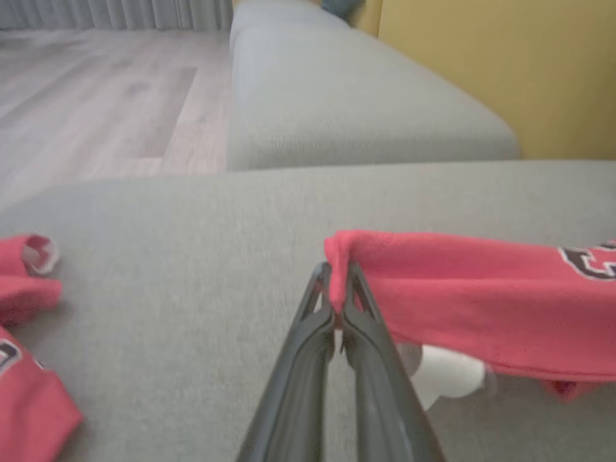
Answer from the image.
- I want to know how far the yellow wall at <534, 71> is from the wooden floor at <54, 96>.
- 197.5 centimetres
- I want to know how far the surface at <44, 389> is from the surface at <79, 45>.
- 312.2 centimetres
- I want to know how far the surface at <166, 88> is from the surface at <417, 60>.
- 132.3 centimetres
